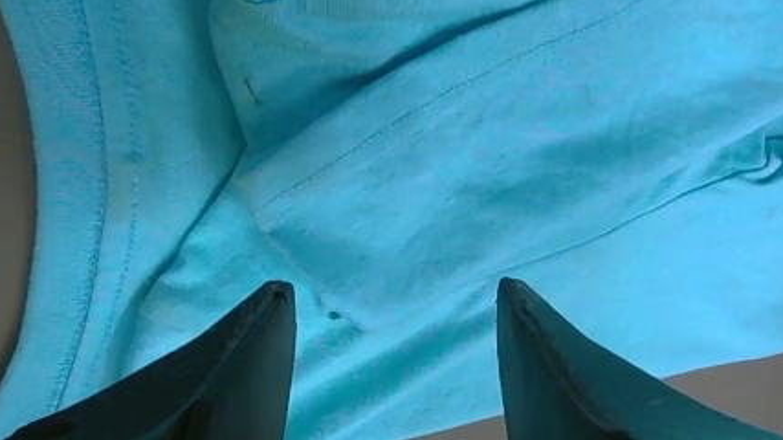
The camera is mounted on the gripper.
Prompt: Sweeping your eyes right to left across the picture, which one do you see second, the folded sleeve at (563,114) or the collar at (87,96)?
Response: The collar.

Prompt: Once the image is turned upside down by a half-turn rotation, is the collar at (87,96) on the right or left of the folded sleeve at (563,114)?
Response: Right.

